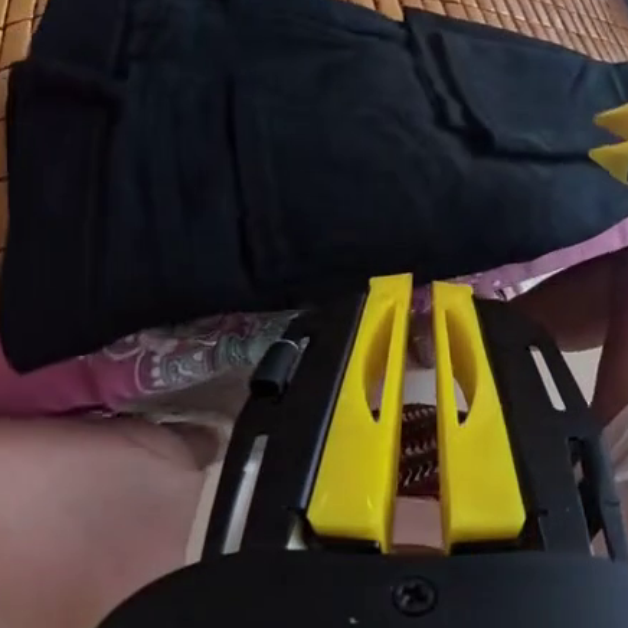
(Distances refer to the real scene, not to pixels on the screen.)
The spot at x=274, y=414 and the spot at x=553, y=422 are 0.06m apart.
The spot at x=163, y=458 and the spot at x=287, y=458 are 0.24m apart.
The spot at x=517, y=497 and the spot at x=627, y=418 are 0.38m apart.
